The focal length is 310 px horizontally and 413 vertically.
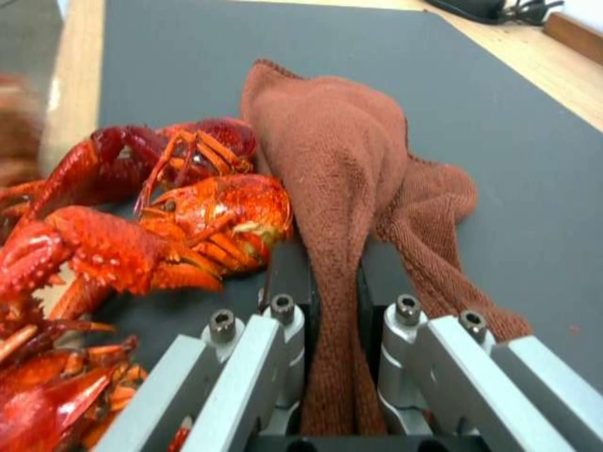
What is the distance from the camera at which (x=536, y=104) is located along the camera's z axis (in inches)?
11.43

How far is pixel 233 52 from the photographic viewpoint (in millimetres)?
251

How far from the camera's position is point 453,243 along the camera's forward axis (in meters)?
0.152

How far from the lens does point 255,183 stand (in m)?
0.132

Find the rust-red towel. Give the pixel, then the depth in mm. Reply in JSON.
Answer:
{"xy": [343, 182], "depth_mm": 113}

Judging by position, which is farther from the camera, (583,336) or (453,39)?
(453,39)

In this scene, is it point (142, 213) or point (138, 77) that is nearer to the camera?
point (142, 213)

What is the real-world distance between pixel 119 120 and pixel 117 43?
89 millimetres

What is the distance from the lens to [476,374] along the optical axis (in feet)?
0.206

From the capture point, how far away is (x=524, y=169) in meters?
0.221

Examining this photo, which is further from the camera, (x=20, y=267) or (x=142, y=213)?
(x=142, y=213)

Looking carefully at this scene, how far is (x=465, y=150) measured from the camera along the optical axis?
0.728ft

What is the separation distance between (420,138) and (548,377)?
0.174 metres

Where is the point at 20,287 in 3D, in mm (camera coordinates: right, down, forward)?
(-87, 14, 95)

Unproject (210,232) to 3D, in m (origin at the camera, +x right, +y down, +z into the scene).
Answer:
(-0.036, 0.002, 0.121)

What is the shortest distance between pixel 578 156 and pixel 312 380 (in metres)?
0.276

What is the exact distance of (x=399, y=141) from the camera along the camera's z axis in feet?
0.520

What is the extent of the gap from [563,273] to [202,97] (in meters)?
0.229
